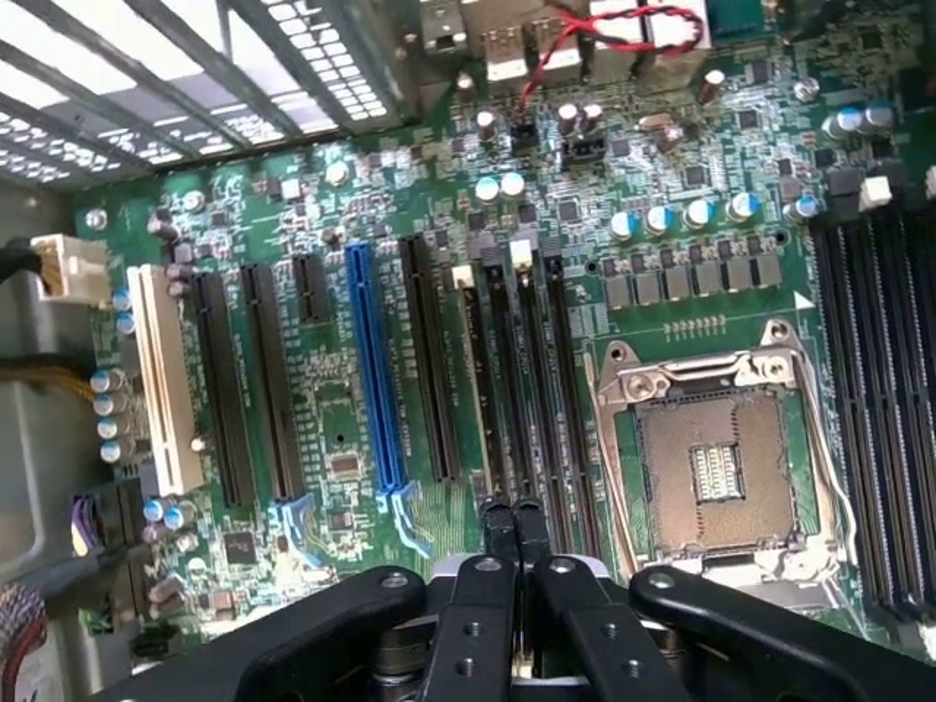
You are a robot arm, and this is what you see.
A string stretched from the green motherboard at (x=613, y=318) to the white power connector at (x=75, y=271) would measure 19.5cm.
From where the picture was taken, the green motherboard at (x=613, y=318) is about 20.8cm away.
